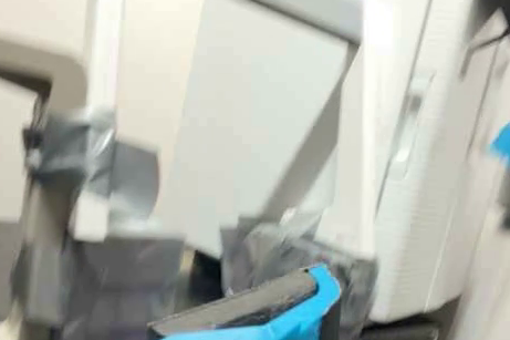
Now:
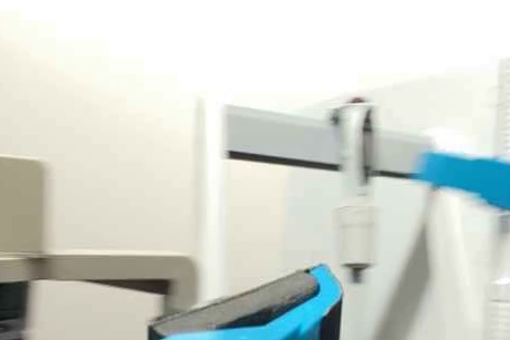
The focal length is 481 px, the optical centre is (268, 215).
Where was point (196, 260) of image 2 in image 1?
[87, 66]
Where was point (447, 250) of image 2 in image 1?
[355, 120]
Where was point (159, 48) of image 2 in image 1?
out of view
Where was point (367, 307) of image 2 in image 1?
[266, 176]
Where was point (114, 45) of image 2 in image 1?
out of view
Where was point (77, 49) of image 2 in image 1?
out of view
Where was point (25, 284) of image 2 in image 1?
out of view
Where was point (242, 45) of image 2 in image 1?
out of view
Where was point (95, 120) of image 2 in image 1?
out of view
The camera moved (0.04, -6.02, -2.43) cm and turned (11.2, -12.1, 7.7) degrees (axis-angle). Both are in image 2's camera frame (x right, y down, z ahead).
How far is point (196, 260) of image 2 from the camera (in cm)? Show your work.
In image 1: (87, 66)
Lens distortion: small
With the camera's turn undone = (87, 66) rotated by (-11.2, 12.1, -7.7) degrees = (190, 186)
Disparity in y = 186 − 260 = -74 px
Pixels from centre = 186 − 215 = -29 px
Depth = (focal length × move down − pixels from centre × move ahead) ÷ disparity = (481 × (-6.02) − (-29) × (-2.43)) ÷ (-74) = (-2895.62 − 70.47) ÷ (-74) = -2966.09 ÷ (-74) = 40.1 cm
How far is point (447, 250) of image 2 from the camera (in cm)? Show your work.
In image 1: (355, 120)
Lens distortion: small
With the camera's turn undone = (355, 120) rotated by (-11.2, 12.1, -7.7) degrees = (454, 194)
Disparity in y = 194 − 250 = -56 px
Pixels from centre = 194 − 215 = -21 px
Depth = (focal length × move down − pixels from centre × move ahead) ÷ disparity = (481 × (-6.02) − (-21) × (-2.43)) ÷ (-56) = (-2895.62 − 51.03) ÷ (-56) = -2946.65 ÷ (-56) = 52.6 cm
